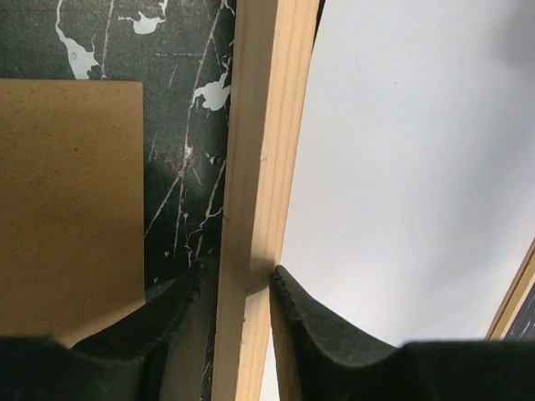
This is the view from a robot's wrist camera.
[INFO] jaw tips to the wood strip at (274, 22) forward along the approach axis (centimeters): 2.8
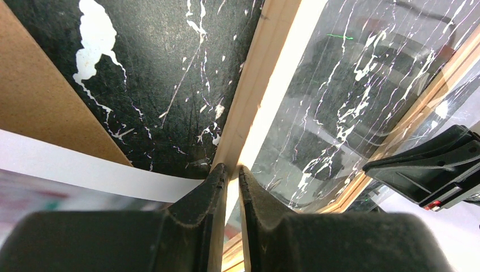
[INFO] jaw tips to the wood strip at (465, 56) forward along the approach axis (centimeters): 19.6
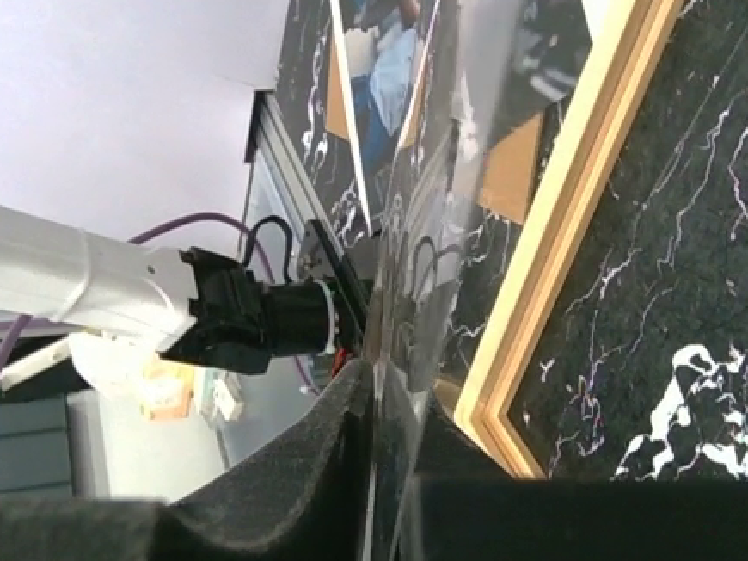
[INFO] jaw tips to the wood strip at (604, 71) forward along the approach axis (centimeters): 18.4
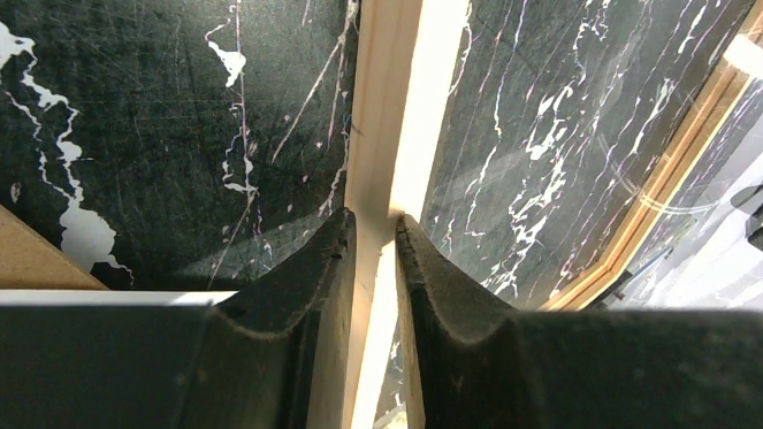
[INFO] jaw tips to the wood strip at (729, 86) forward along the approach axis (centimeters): 19.2
